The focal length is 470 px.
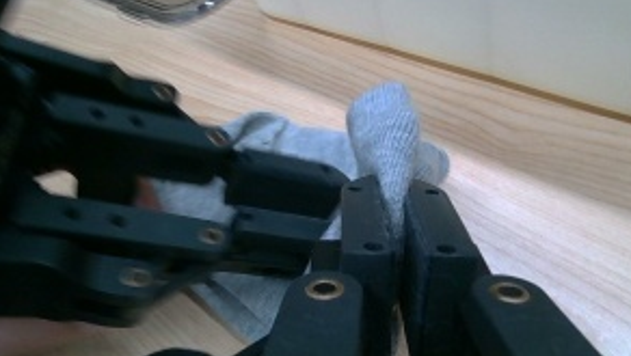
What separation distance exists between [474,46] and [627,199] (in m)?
0.085

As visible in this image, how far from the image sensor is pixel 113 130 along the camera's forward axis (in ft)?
0.408

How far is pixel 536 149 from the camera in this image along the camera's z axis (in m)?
0.174

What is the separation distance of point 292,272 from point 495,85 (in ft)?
0.415

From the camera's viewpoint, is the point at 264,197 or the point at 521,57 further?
the point at 521,57

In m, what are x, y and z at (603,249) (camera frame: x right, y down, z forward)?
(0.092, 0.023, 0.141)

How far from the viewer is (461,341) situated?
0.073 meters

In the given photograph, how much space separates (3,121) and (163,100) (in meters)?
0.042

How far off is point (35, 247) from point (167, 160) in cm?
4.4

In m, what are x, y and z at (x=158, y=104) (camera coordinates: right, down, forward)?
(-0.048, -0.022, 0.150)

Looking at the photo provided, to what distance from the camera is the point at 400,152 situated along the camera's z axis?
9.5 cm

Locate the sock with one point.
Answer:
(383, 137)

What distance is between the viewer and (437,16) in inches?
7.69

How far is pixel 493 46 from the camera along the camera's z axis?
0.611 ft

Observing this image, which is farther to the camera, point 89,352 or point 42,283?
point 89,352

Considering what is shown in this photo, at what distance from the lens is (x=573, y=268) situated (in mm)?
140

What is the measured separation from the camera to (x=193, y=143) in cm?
13.7

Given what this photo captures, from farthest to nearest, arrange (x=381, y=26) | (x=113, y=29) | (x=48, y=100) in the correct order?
(x=113, y=29)
(x=381, y=26)
(x=48, y=100)
